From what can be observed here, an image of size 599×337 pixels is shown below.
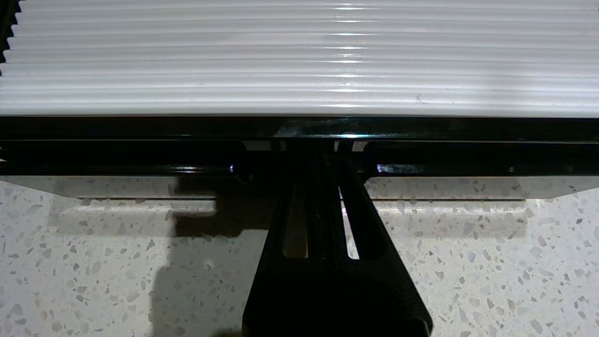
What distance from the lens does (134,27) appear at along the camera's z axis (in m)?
0.120

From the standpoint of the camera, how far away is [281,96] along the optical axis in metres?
0.112

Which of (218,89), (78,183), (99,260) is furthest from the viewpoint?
(99,260)

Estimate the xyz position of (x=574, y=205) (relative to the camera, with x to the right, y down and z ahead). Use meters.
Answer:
(0.130, 0.017, 0.167)

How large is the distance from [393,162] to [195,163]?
0.230ft

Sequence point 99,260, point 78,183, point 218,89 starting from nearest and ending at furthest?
point 218,89
point 78,183
point 99,260

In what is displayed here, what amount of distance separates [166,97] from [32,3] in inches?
2.53

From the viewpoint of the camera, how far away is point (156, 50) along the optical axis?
0.386 feet

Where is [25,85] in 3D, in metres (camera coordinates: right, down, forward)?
(-0.092, -0.028, 0.115)

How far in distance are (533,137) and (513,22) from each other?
0.136 ft

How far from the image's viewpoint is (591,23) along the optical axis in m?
0.120

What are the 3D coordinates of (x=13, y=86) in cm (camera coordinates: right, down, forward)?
(-9.7, -2.8, 11.5)

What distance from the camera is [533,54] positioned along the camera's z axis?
4.60 inches

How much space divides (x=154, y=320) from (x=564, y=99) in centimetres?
17.9

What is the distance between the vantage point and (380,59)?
11.6cm

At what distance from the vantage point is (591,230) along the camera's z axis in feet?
0.539

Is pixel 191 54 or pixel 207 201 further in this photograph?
pixel 207 201

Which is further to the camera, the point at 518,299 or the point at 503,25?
the point at 518,299

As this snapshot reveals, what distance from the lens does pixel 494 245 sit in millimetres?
162

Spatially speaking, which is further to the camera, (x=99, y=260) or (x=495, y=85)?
(x=99, y=260)

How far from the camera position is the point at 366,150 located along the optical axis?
115mm

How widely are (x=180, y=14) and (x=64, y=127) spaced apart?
54 mm
